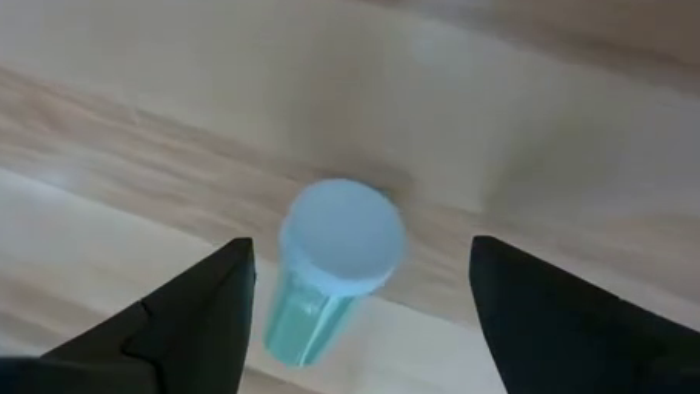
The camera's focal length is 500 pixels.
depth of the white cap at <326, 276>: 10.1 cm
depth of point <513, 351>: 9.1 cm
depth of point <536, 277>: 8.6 cm
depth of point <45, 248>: 18.3 cm
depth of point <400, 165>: 10.8 cm
